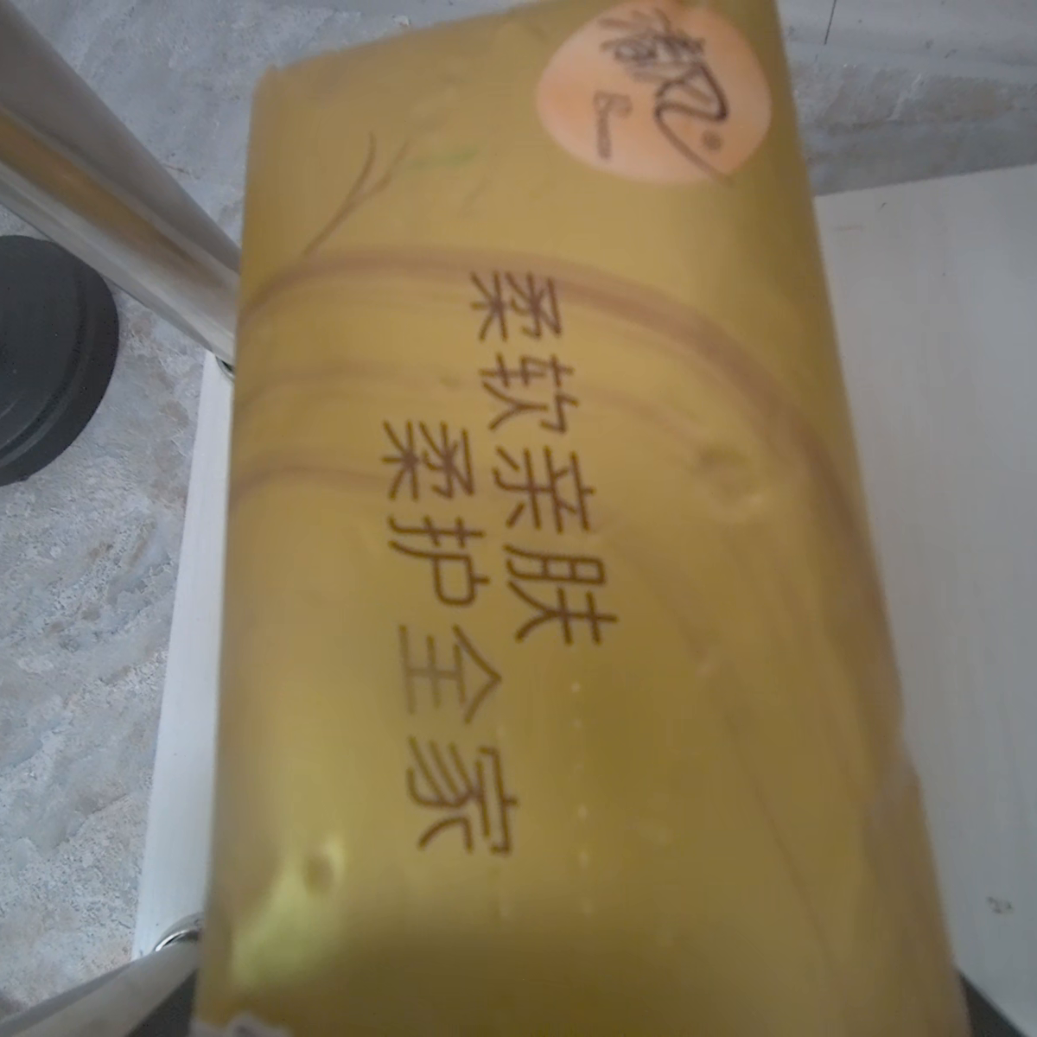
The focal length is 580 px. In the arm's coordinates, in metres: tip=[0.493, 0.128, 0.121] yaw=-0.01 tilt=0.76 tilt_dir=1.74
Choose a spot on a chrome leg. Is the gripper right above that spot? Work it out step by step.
Chrome leg: at (37, 162)
Going straight down, the gripper lands at: (604, 838)
Gap right in the picture ≈ -0.101 m
Gap up in the picture ≈ 0.120 m
Picture right, in the arm's axes = (cos(yaw), sin(yaw)) = (cos(-0.01), sin(-0.01)) = (1.000, -0.010)
Picture up, in the arm's axes = (-sin(yaw), cos(yaw)) = (0.010, 1.000)
Move = gap right · picture right + gap up · picture up = -0.101 · (1.000, -0.010) + 0.120 · (0.010, 1.000) = (-0.100, 0.121) m
Goal = tip + move = (0.493, 0.128) + (-0.100, 0.121) = (0.393, 0.249) m
Length of the move = √((-0.100)² + 0.121²) = 0.157 m
Lined up (within 0.02 m)? 0.157 ≥ 0.02, so no
